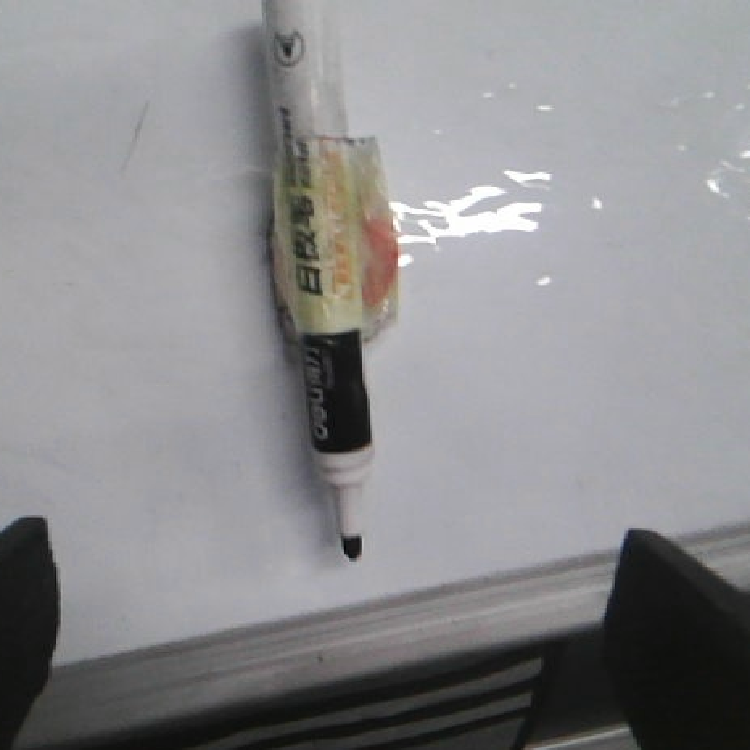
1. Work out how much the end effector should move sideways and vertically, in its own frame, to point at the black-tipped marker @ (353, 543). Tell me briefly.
Shift 0.2 inches to the right and 1.5 inches down.
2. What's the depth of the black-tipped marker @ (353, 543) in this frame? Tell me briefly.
It's roughly 7.5 inches from the lens.
